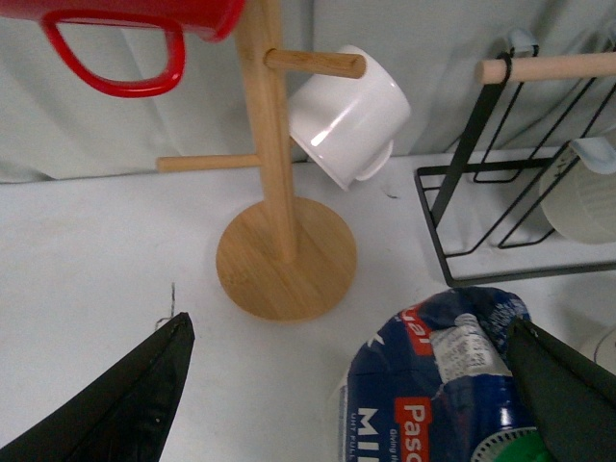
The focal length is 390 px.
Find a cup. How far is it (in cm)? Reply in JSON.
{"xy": [345, 120], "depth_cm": 22.7}
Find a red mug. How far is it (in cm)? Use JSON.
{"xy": [208, 18], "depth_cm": 13.2}
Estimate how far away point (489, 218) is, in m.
0.373
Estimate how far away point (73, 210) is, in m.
0.390
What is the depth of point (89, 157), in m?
0.367
